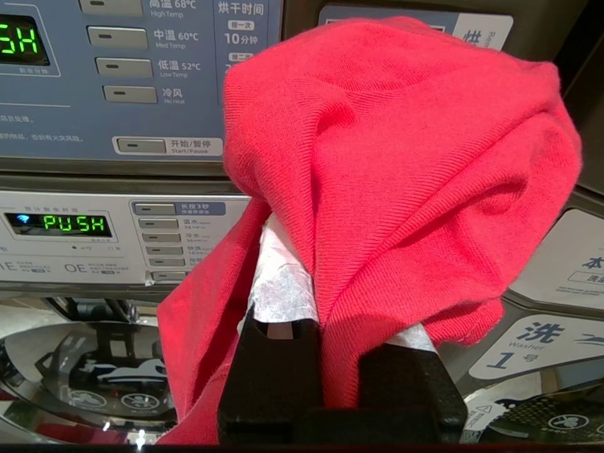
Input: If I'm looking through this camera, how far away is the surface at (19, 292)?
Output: approximately 34.7 centimetres
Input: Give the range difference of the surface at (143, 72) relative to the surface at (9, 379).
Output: approximately -31.7 centimetres
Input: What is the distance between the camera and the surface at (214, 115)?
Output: approximately 22.5 centimetres
